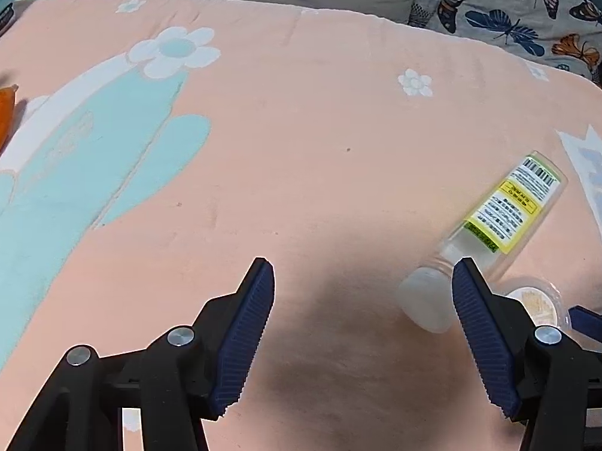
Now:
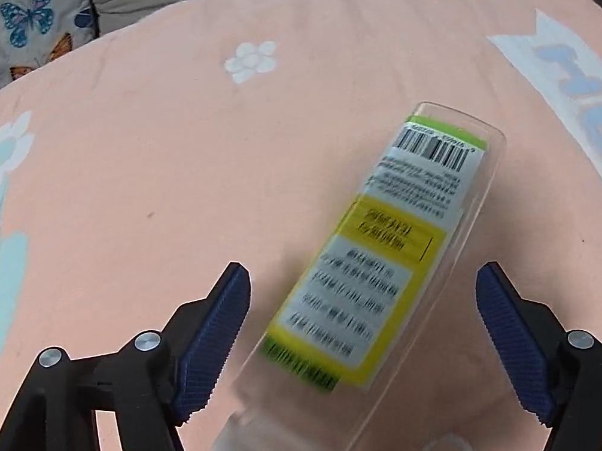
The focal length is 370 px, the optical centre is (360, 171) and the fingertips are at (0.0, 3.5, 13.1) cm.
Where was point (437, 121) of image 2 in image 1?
[542, 161]
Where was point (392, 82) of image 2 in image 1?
[497, 134]
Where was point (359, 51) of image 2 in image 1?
[479, 107]
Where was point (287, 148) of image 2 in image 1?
[437, 148]
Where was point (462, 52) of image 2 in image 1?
[538, 132]
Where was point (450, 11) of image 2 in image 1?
[538, 105]
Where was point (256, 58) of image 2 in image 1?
[419, 83]
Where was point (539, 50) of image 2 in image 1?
[583, 150]
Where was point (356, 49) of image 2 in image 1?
[478, 105]
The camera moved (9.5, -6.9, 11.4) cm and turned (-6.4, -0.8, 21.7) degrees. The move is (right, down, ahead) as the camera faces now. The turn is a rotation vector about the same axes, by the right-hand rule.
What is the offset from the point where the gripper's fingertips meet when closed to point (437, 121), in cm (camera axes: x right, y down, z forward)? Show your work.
Match in image 1: (542, 161)
Lens distortion: too large to triangulate
Estimated depth: about 14.4 cm
Right of the camera = (x - centre x) * depth / focal length = (437 - 360) * 14.4 / 370 = 3.0 cm
Down from the camera = (y - centre y) * depth / focal length = (121 - 171) * 14.4 / 370 = -1.9 cm
From the fingertips = (right, down, depth) - fingertips = (3.0, -1.9, 14.4) - (0.0, 3.5, 13.1) = (3.0, -5.4, 1.3) cm
Would the fingertips close on that exact spot? no
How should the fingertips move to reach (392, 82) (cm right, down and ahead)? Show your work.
Match in image 1: (497, 134)
Lens distortion: too large to triangulate
Estimated depth: about 23.3 cm
Right of the camera: about 2.1 cm
Down from the camera: about -5.8 cm
From the fingertips = (right, down, depth) - fingertips = (2.1, -5.8, 23.3) - (0.0, 3.5, 13.1) = (2.1, -9.3, 10.2) cm
Would the fingertips close on that exact spot? no
